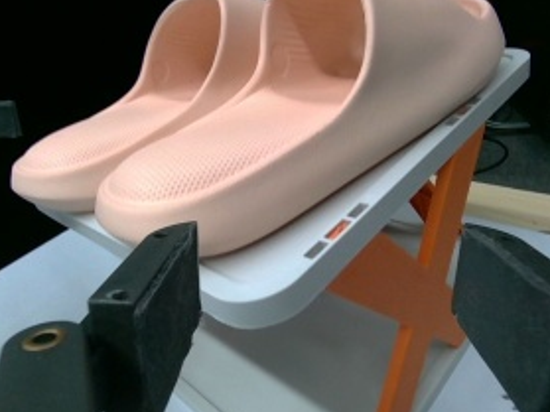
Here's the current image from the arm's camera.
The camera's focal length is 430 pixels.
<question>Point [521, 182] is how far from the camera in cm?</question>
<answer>155.3</answer>
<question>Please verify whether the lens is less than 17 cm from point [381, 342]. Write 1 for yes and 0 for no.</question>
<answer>0</answer>
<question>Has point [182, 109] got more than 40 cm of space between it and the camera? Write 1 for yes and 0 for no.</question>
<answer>0</answer>
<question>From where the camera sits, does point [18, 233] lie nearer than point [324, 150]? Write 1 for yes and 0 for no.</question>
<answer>0</answer>
